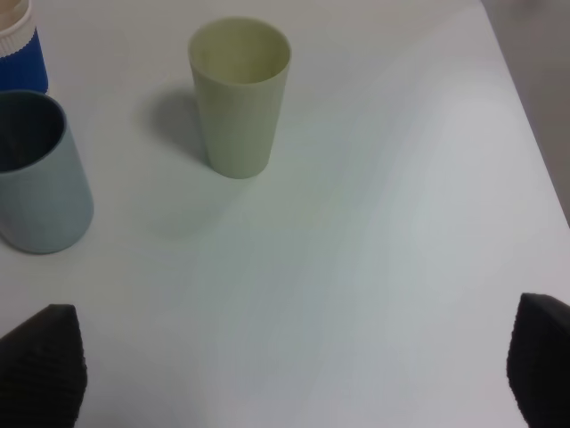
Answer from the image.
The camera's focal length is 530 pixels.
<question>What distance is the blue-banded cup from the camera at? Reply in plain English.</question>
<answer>The distance from the camera to the blue-banded cup is 41.6 cm.</answer>
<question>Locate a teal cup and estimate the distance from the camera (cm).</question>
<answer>(35, 178), 31.9 cm</answer>
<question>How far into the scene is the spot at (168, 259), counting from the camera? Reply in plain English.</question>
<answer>The spot at (168, 259) lies at roughly 39.2 cm from the camera.</answer>
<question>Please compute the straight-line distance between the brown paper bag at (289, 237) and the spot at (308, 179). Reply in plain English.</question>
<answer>I can't tell, because I don't see any brown paper bag.</answer>
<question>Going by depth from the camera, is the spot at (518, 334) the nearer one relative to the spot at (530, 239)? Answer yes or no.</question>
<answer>Yes</answer>
